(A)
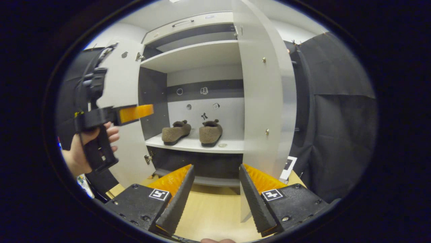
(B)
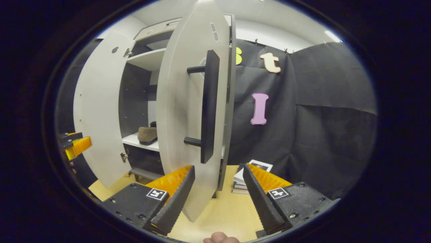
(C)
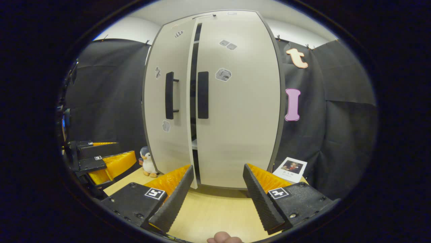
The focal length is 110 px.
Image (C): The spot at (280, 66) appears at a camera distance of 0.23 metres.
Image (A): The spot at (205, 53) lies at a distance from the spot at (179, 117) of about 0.48 metres.
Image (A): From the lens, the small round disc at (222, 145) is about 0.41 metres away.
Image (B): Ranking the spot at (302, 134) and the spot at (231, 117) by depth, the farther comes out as the spot at (302, 134).
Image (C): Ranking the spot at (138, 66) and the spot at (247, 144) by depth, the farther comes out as the spot at (138, 66).
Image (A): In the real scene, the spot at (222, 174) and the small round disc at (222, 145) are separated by 0.19 metres, point to point.
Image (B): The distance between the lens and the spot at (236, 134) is 0.91 metres.
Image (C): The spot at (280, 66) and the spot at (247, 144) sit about 0.28 metres from each other.
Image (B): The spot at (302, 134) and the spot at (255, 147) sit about 0.46 metres from each other.
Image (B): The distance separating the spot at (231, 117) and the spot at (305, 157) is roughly 0.85 metres.
